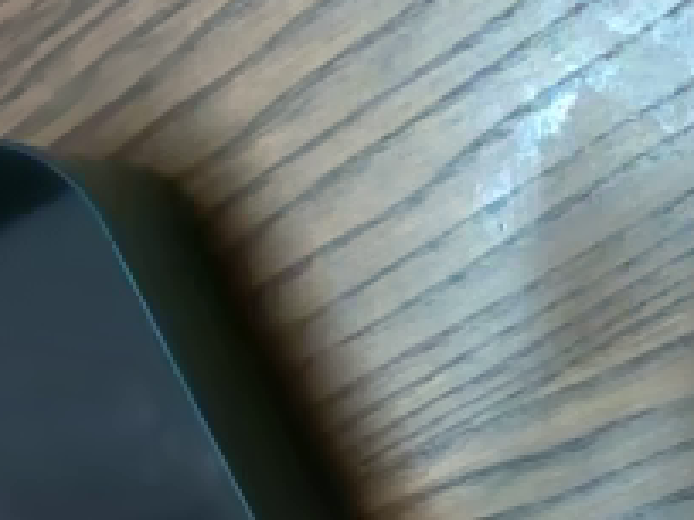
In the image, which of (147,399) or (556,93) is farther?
(147,399)

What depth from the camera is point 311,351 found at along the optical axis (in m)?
0.232

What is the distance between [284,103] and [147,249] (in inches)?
1.64

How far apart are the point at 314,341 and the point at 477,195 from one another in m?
0.046

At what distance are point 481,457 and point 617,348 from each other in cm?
3.6

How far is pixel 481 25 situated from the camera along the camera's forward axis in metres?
0.209

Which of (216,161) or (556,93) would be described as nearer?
(556,93)

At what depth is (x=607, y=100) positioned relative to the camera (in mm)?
202

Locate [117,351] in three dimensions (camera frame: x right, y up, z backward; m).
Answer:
(-0.046, -0.019, -0.245)

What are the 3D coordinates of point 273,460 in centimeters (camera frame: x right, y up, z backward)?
(-1.3, -3.8, -21.5)

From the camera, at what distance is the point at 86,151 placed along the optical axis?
243 millimetres

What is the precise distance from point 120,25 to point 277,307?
0.213 ft

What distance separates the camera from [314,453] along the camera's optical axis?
0.234 meters

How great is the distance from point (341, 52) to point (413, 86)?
0.052 feet

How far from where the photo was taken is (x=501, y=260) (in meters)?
0.214

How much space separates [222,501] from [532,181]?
0.096m

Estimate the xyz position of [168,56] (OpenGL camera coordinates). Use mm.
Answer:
(-34, 41, -233)

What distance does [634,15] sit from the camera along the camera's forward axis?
198 millimetres

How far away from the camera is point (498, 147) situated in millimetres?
211

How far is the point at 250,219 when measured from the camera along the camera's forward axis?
0.232 meters
